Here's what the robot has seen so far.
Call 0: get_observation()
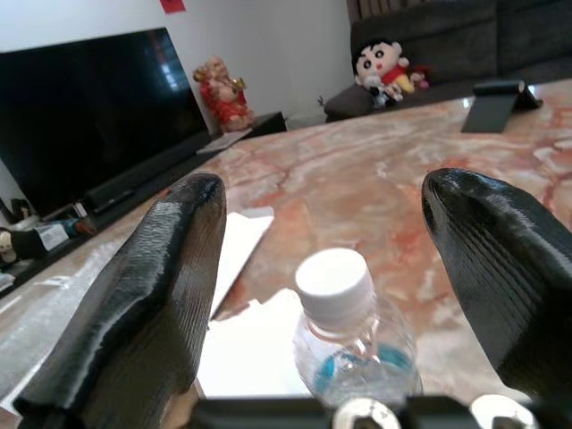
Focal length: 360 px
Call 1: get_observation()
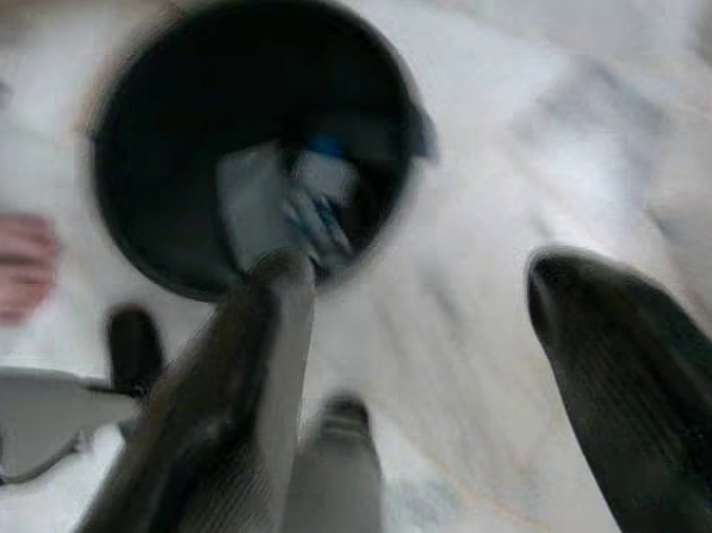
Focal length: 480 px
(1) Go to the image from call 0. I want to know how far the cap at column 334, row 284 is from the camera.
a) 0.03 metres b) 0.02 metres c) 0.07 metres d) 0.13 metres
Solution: d)
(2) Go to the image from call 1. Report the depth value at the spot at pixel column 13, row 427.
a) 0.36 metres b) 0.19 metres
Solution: a)
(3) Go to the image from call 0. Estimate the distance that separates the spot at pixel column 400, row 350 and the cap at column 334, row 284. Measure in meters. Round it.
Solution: 0.04 metres.
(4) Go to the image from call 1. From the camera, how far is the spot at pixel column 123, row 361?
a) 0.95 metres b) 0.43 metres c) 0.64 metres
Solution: c)
